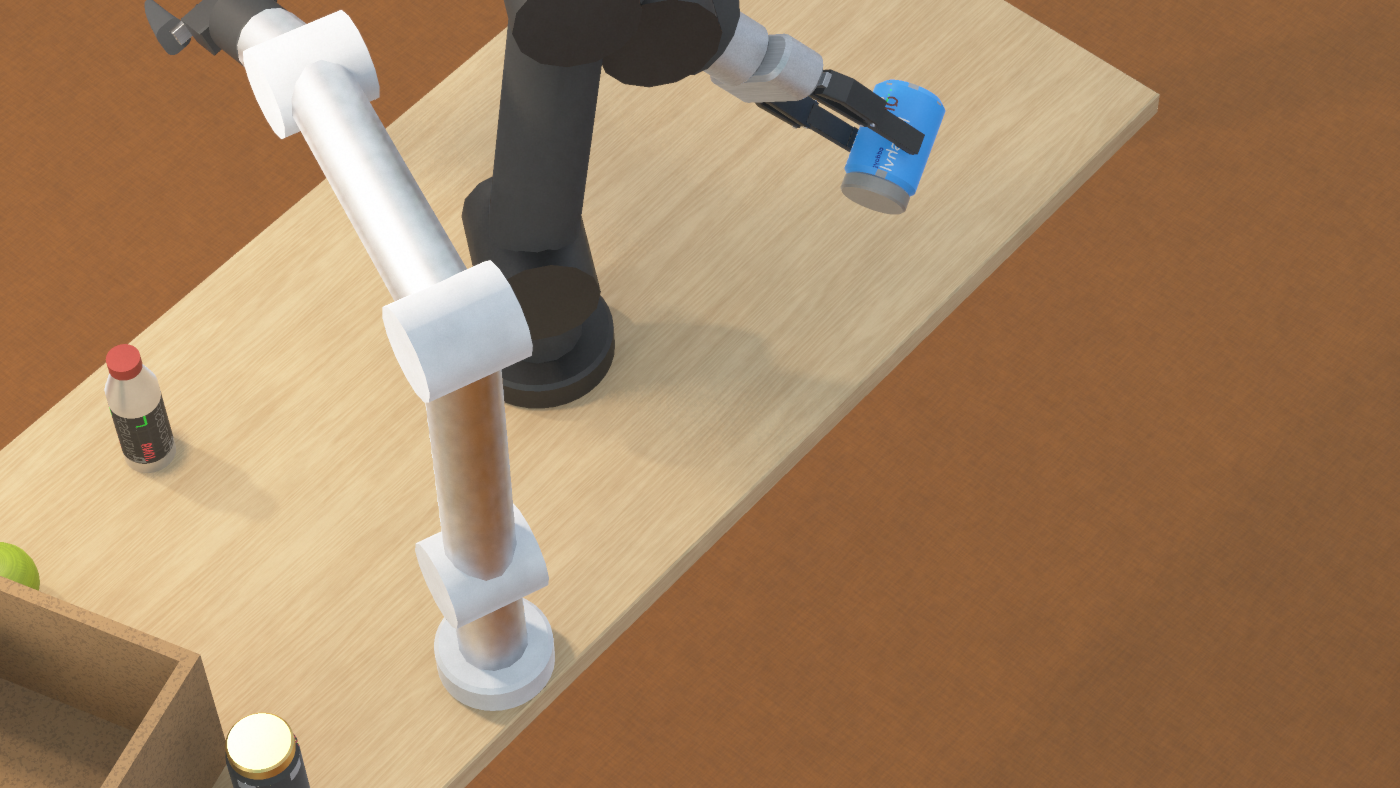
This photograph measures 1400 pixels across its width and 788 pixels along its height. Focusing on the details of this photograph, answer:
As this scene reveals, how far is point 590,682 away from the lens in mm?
3814

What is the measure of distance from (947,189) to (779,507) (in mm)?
959

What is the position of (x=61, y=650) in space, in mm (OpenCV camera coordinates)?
(-531, 213, 2669)

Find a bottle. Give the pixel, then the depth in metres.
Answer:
(138,411), 2.820 metres

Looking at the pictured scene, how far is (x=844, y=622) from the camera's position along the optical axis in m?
3.854

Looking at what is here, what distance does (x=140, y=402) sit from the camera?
2814 mm

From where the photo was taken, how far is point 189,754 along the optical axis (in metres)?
2.635

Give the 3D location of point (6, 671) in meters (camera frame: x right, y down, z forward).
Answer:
(-0.595, 0.238, 2.755)

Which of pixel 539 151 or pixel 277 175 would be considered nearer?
pixel 539 151

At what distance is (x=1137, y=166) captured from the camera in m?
4.252

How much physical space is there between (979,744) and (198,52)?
149.5cm

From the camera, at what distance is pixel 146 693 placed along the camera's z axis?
8.735 feet

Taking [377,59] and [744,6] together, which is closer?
[744,6]

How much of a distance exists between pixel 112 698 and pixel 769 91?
2.479 feet

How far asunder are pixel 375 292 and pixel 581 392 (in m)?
0.234

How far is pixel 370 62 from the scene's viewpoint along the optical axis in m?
2.565

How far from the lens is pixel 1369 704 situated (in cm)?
377.1

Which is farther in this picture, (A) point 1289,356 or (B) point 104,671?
(A) point 1289,356
